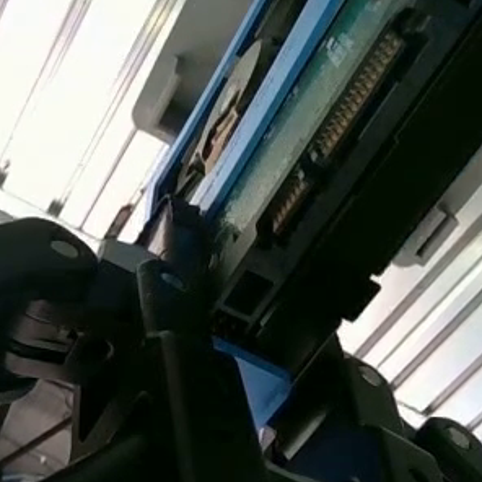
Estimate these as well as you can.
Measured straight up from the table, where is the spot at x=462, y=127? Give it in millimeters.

288

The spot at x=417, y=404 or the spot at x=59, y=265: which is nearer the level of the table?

spot at x=417, y=404

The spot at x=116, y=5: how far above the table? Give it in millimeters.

0

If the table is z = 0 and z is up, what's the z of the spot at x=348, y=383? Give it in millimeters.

294

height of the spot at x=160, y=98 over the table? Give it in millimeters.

23

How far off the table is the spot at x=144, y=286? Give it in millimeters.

293

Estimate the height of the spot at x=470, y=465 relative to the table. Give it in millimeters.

308

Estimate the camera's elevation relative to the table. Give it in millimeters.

391

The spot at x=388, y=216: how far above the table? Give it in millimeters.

288

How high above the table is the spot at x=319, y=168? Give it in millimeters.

284

